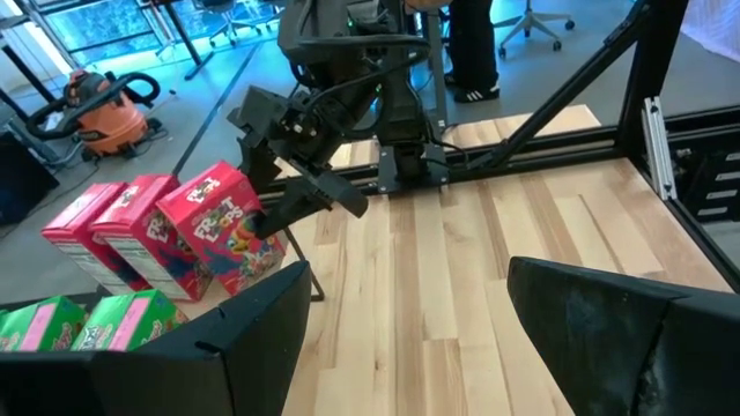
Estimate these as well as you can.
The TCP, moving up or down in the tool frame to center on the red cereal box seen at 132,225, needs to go 63 mm down.
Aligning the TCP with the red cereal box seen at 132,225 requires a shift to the left.
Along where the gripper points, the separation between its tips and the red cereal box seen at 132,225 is 194 mm.
